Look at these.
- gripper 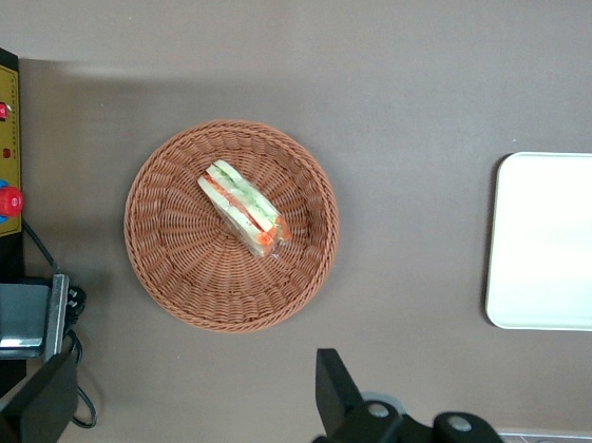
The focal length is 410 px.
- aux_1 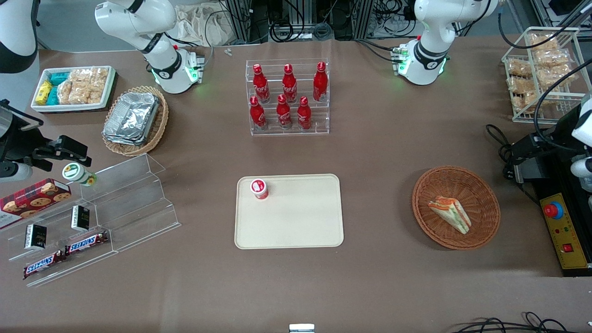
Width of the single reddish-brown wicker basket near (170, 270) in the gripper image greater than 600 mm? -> no
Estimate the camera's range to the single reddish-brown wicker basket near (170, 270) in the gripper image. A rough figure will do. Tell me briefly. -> Roughly 603 mm from the viewpoint.
